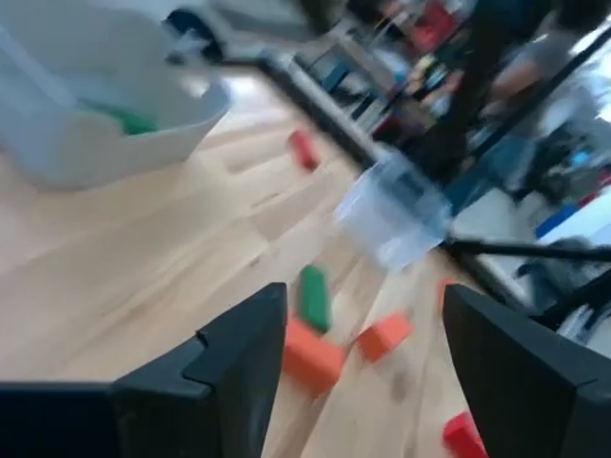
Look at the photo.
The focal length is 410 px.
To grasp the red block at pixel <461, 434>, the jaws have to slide right.
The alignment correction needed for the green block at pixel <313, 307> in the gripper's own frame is 31 mm to the left and 145 mm down.
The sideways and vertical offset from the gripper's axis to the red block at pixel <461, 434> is 113 mm to the right and 268 mm down.
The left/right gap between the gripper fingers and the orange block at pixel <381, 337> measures 35 mm to the right.
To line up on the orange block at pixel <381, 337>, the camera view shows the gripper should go down.
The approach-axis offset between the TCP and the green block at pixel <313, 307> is 249 mm.
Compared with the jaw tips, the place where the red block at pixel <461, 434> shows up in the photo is lower.
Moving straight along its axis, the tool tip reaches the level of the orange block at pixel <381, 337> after 252 mm.
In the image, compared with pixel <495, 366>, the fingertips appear higher.
